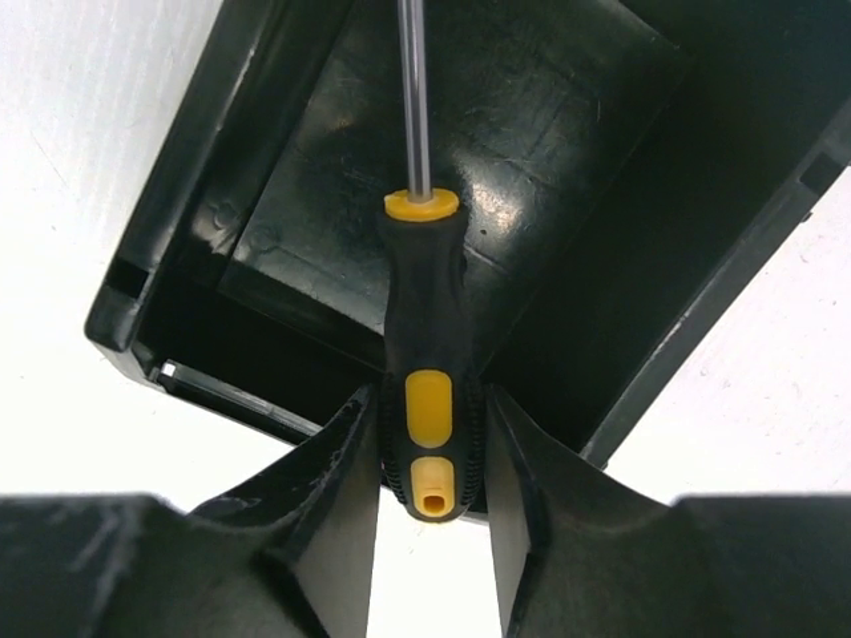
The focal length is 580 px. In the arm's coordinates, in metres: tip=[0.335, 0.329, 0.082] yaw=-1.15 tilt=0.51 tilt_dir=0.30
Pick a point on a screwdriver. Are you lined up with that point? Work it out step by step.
Screwdriver: pixel (424, 311)
Going straight down, the gripper lands at: (434, 392)
Offset right in the image ≈ -0.003 m
Offset up in the image ≈ 0.027 m
Image right, in the arm's axes = (cos(yaw), sin(yaw)) = (cos(-1.15), sin(-1.15)) = (0.408, -0.913)
Image up, in the arm's axes = (-sin(yaw), cos(yaw)) = (0.913, 0.408)
Move = offset right · image right + offset up · image up = -0.003 · (0.408, -0.913) + 0.027 · (0.913, 0.408) = (0.023, 0.014) m
New position = tip + move = (0.335, 0.329) + (0.023, 0.014) = (0.358, 0.343) m
Length of the move = √(0.023² + 0.014²) = 0.027 m
Lined up (within 0.02 m)? 0.027 ≥ 0.02, so no
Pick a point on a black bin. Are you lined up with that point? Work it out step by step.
Black bin: pixel (726, 198)
Going straight down, the gripper lands at: (434, 392)
Offset right in the image ≈ 0.066 m
Offset up in the image ≈ 0.050 m
Image right, in the arm's axes = (cos(yaw), sin(yaw)) = (cos(-1.15), sin(-1.15)) = (0.408, -0.913)
Image up, in the arm's axes = (-sin(yaw), cos(yaw)) = (0.913, 0.408)
Move = offset right · image right + offset up · image up = 0.066 · (0.408, -0.913) + 0.050 · (0.913, 0.408) = (0.073, -0.040) m
New position = tip + move = (0.335, 0.329) + (0.073, -0.040) = (0.408, 0.289) m
Length of the move = √(0.073² + (-0.040)²) = 0.083 m
Lined up (within 0.02 m)? 0.083 ≥ 0.02, so no
